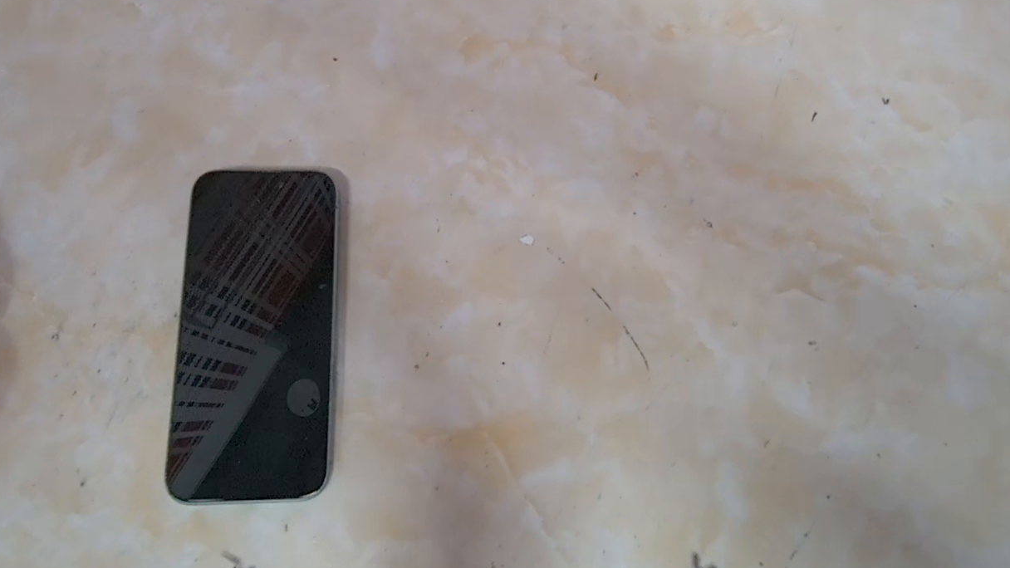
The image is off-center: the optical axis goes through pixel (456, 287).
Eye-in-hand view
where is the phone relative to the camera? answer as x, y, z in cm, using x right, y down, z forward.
[-10.1, 4.5, 25.7]
